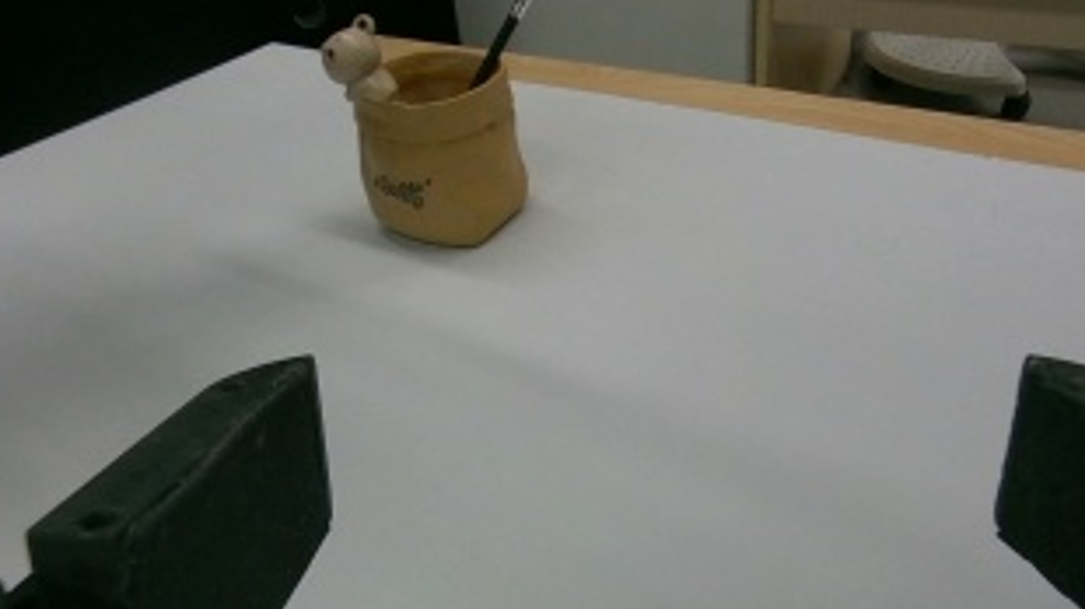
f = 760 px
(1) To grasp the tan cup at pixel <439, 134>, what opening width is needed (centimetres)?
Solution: 7 cm.
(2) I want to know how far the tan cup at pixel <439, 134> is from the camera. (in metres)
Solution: 0.35 m.
